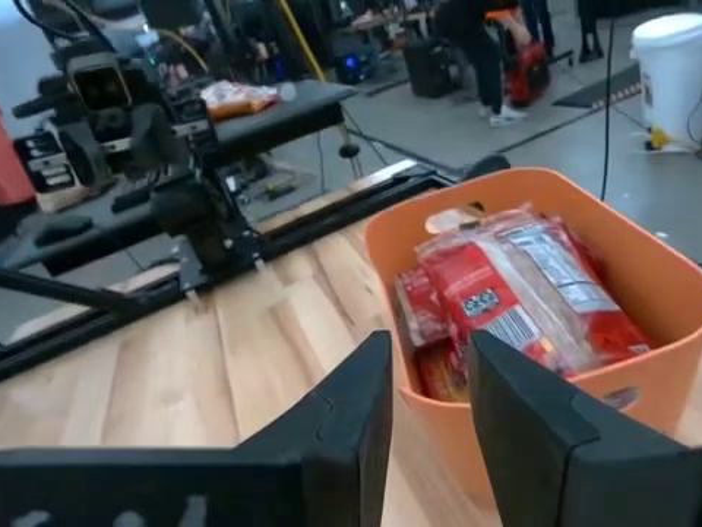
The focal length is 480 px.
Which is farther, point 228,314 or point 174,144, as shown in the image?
point 228,314

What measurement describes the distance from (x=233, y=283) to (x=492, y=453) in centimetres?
65.7

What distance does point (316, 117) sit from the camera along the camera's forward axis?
1004 millimetres

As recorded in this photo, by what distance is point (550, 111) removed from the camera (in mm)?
3140

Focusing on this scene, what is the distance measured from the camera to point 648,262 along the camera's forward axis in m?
0.288

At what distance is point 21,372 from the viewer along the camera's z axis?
67.7 centimetres

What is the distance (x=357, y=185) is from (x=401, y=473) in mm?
619

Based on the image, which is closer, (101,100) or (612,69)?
(101,100)

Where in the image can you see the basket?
(657, 352)

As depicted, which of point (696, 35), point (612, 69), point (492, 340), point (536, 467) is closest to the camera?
point (536, 467)

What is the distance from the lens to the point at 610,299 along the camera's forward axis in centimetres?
29.9

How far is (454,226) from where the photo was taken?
411mm

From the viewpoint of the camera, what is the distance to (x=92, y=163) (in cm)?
47.5

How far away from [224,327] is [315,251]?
7.08 inches

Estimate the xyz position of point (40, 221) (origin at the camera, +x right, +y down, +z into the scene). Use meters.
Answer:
(-0.642, -0.086, 1.034)

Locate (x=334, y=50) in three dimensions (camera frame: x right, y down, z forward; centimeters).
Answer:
(-14.2, -189.2, 423.7)

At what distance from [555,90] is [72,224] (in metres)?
3.461

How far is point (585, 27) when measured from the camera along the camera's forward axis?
3456 mm
